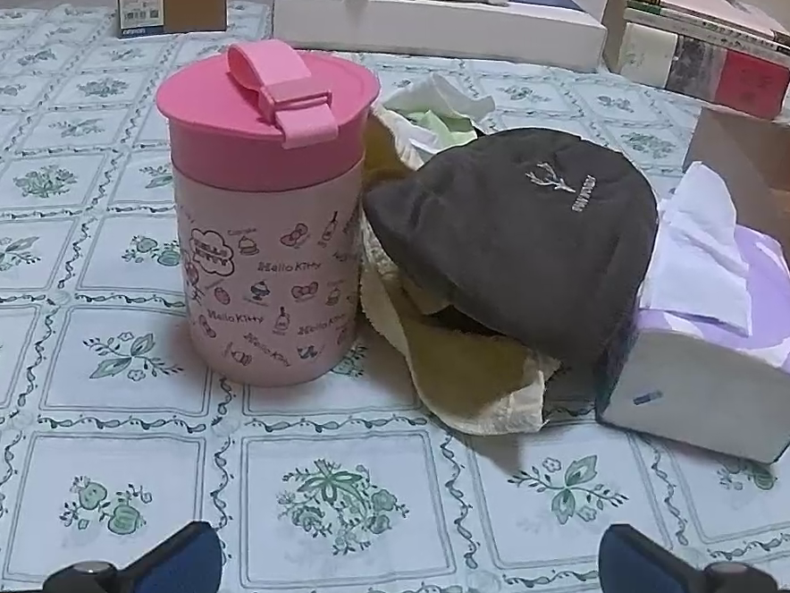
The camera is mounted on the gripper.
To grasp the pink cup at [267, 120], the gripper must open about 8cm.
